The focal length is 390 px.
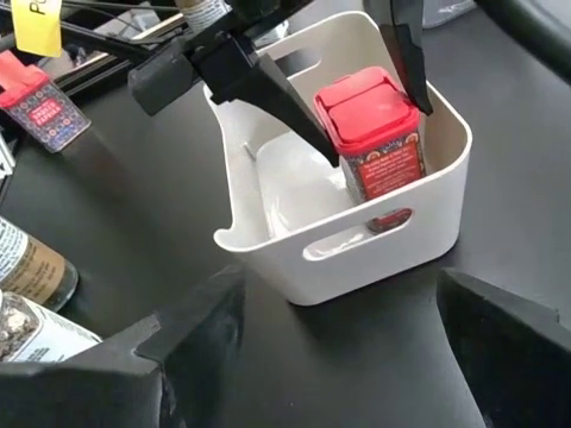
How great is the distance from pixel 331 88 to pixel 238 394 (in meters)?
0.190

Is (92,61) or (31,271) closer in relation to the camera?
(31,271)

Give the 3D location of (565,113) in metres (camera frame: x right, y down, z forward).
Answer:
(0.199, -0.072, 0.263)

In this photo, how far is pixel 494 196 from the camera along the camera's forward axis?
0.806ft

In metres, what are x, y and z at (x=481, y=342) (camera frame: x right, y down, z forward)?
(0.043, 0.028, 0.081)

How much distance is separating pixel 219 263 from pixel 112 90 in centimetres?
42.0

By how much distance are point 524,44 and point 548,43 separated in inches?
0.78

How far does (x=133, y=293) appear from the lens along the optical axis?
31.5cm

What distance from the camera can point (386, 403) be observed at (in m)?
0.196

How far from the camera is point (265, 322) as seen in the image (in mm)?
253

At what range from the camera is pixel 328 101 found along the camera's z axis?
0.745ft

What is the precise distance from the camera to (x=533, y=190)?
23.7 cm

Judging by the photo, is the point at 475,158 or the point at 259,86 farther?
the point at 475,158

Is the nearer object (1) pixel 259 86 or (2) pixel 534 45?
(1) pixel 259 86

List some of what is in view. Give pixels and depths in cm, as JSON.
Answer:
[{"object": "red blocky spice tin", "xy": [380, 142], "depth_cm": 20.0}]

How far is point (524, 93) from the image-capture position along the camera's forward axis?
289 mm

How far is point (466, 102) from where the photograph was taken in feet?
1.006

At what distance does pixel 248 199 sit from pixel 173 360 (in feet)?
0.687
